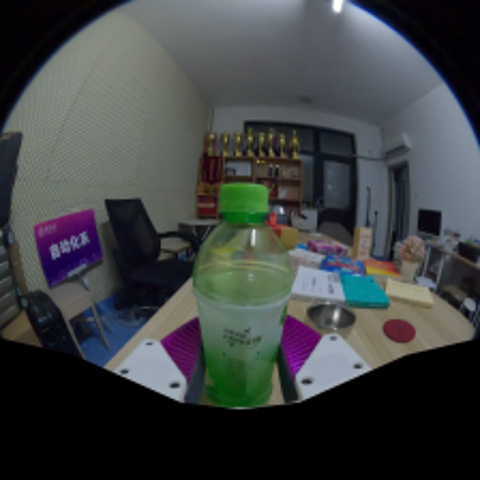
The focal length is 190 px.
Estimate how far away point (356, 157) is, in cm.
294.4
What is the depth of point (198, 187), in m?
2.99
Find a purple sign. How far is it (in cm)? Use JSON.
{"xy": [82, 243], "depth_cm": 96.5}
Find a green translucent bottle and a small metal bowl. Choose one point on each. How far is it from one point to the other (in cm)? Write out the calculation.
Green translucent bottle: pixel (243, 273), depth ≈ 8.0 cm
Small metal bowl: pixel (328, 318), depth ≈ 25.3 cm
Difference in the image plane ≈ 17.6 cm
Depth difference = 25.3 - 8.0 = 17.3 cm
Straight-line distance = √(difference in the image plane² + depth difference²) = √(17.6² + 17.3²) = 24.7 cm
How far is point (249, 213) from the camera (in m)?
0.09
